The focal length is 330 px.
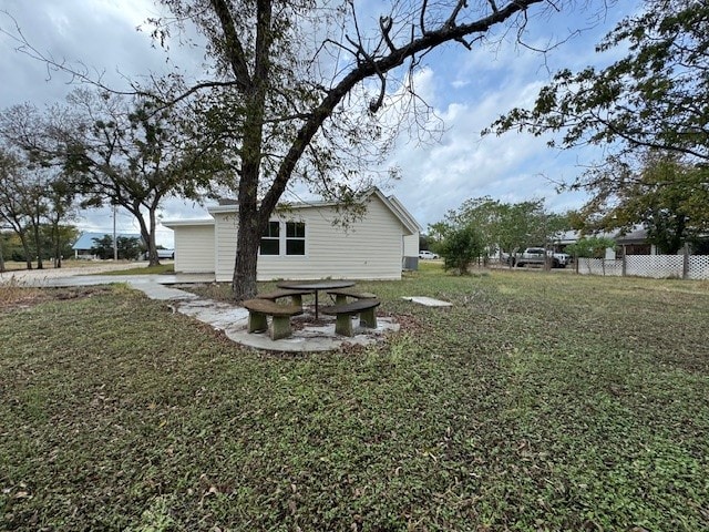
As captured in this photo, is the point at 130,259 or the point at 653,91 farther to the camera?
the point at 130,259

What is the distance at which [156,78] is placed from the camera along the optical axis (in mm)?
5273

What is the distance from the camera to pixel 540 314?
6359 mm

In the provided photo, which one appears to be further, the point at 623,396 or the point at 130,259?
the point at 130,259

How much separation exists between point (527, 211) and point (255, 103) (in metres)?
25.0

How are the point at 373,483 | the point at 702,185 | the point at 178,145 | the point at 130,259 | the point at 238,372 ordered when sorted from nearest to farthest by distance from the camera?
the point at 373,483 < the point at 238,372 < the point at 702,185 < the point at 178,145 < the point at 130,259

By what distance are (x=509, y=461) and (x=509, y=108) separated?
4.36 metres

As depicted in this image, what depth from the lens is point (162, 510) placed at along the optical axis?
66.2 inches

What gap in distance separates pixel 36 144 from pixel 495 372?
2555cm

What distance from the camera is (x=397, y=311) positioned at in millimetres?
6305

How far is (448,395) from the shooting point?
2.85m

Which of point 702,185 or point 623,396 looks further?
point 702,185

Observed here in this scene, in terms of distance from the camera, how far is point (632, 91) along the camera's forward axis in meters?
3.93

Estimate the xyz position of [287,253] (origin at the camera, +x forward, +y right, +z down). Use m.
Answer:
(12.13, -2.49, -0.47)

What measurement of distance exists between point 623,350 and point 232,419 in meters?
4.68

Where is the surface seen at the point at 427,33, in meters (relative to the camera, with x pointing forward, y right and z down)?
(4.91, 1.09, -3.49)

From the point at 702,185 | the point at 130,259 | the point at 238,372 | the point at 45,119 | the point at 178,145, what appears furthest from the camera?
the point at 130,259

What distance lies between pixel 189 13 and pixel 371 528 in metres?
7.45

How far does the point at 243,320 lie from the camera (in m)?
5.20

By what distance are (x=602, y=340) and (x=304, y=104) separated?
18.8 feet

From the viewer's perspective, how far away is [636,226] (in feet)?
62.1

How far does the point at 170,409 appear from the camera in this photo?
2646 mm

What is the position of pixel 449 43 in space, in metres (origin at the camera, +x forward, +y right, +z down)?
(5.14, 1.49, -3.49)
